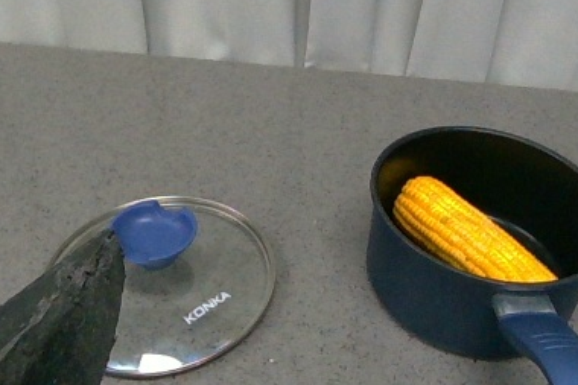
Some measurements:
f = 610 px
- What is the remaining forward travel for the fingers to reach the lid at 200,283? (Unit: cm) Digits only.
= 26
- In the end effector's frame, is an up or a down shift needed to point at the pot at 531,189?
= down
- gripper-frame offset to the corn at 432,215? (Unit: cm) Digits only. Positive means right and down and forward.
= (8, 20, 28)
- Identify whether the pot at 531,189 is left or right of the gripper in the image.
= right
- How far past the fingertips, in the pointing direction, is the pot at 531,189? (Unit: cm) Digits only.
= 33
